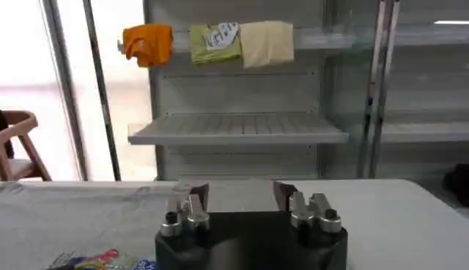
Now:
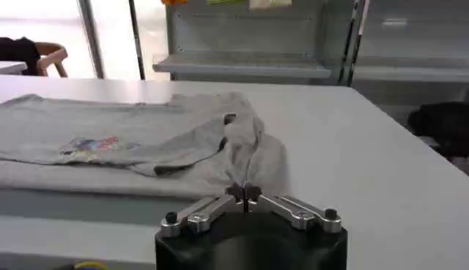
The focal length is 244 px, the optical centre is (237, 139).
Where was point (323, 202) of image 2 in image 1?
out of view
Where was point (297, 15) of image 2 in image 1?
[297, 70]
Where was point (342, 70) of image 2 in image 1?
[365, 133]
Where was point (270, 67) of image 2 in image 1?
[272, 134]
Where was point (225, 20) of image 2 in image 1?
[216, 79]
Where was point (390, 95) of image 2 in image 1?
[414, 152]
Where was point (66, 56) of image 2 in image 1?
[35, 125]
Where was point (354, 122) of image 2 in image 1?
out of view
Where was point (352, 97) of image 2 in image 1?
[434, 211]
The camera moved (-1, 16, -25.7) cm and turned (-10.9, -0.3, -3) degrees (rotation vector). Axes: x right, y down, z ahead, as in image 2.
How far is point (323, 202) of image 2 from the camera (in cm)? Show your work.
Match in image 1: out of view, so can't triangulate
Depth ≈ 27.7 cm
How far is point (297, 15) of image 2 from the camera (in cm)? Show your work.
Match in image 1: (297, 70)
Lens distortion: small
Without the rotation = (297, 70) rotated by (10.9, 0.3, 3) degrees = (308, 20)
Parallax in x = 308 - 297 = 11 px
Pixels from centre = 308 - 237 = 71 px
Depth = (focal length * move right - pixels from centre * move ahead) / parallax = (244 * (-1) - 71 * (-25.7)) / 11 = (-244 - (-1824.7)) / 11 = 1580.7 / 11 = 143.7 cm
